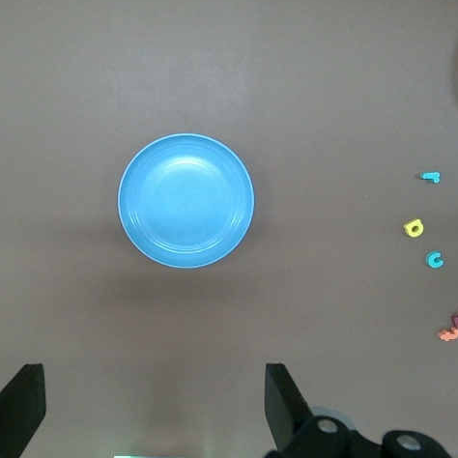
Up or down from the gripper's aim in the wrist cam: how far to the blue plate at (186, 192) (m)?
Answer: up by 0.083 metres
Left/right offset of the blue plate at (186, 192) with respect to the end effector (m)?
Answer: right by 0.020 metres
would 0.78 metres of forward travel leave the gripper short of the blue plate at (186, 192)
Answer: nope
